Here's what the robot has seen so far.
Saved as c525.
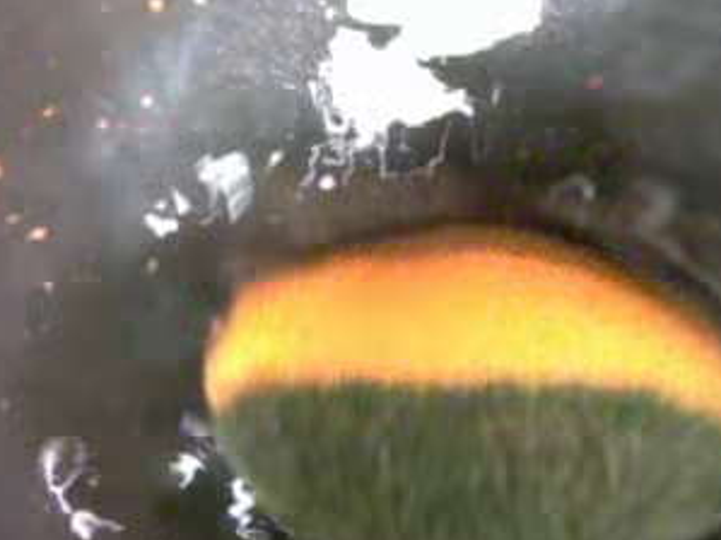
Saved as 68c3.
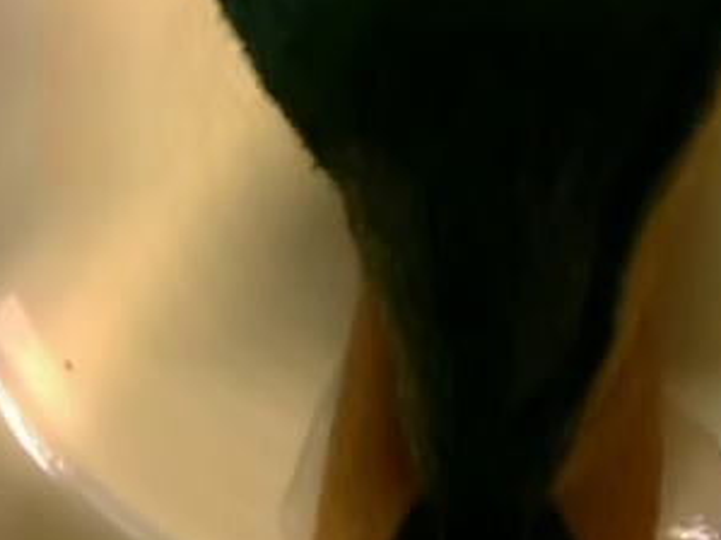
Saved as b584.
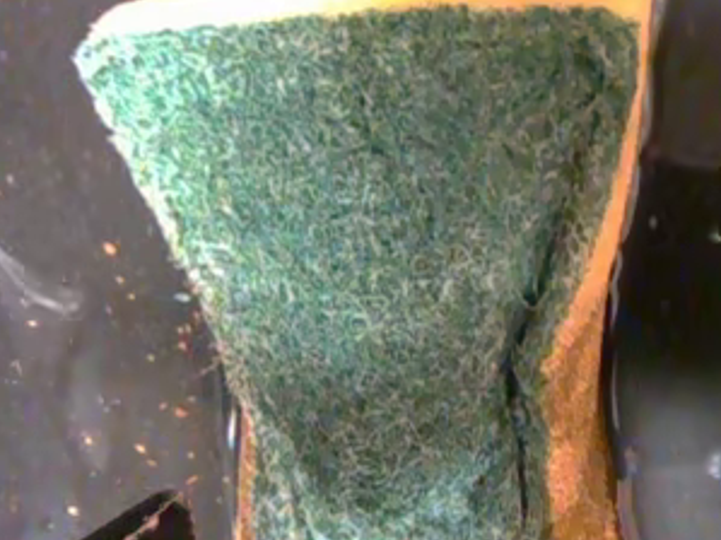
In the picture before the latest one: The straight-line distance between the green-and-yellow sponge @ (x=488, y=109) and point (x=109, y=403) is 74 mm.
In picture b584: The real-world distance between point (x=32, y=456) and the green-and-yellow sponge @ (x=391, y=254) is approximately 80 mm.
